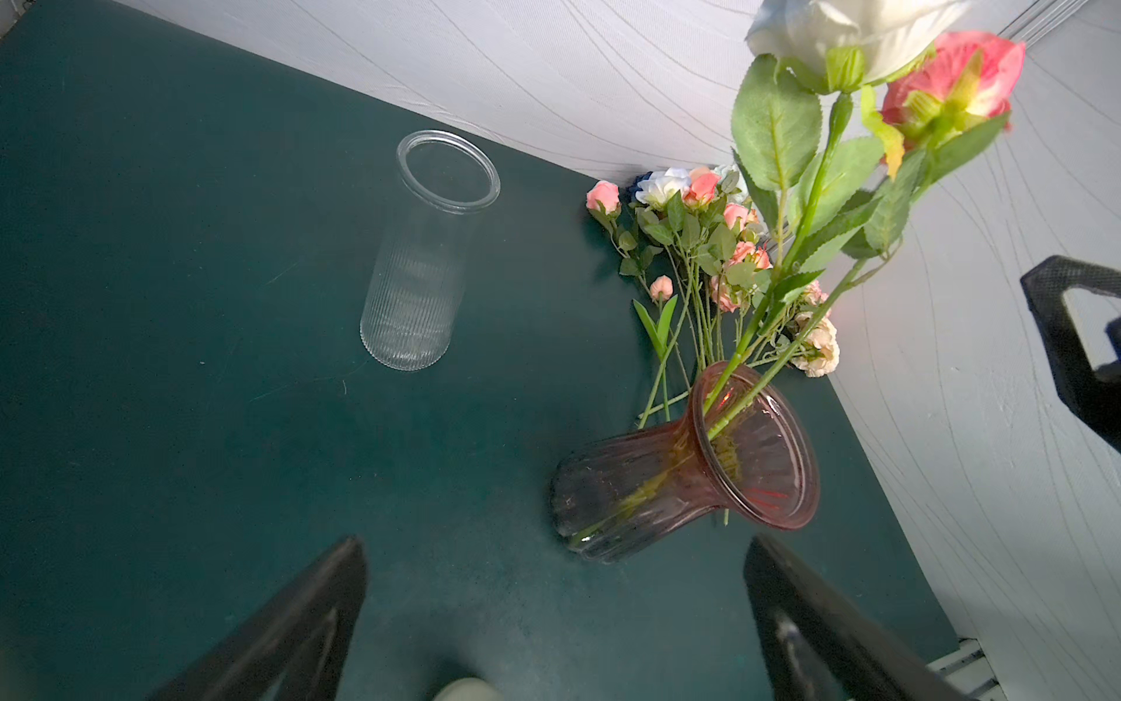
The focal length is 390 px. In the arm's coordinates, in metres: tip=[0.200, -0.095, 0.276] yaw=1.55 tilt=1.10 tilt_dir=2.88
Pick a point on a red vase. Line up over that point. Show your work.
Red vase: pixel (636, 483)
Where the gripper would land: (394, 600)
Error right in the picture ≈ 0.139 m
Error up in the picture ≈ 0.065 m
Picture right, in the arm's axes = (cos(yaw), sin(yaw)) = (cos(1.55), sin(1.55)) = (0.021, 1.000)
Picture up, in the arm's axes = (-sin(yaw), cos(yaw)) = (-1.000, 0.021)
Move = error right × picture right + error up × picture up = 0.139 × (0.021, 1.000) + 0.065 × (-1.000, 0.021) = (-0.062, 0.140) m
Target = tip + move = (0.200, -0.095) + (-0.062, 0.140) = (0.138, 0.045) m
Length of the move = √((-0.062)² + 0.140²) = 0.153 m
Lined up before the move (within 0.02 m)? 0.153 ≥ 0.02, so no
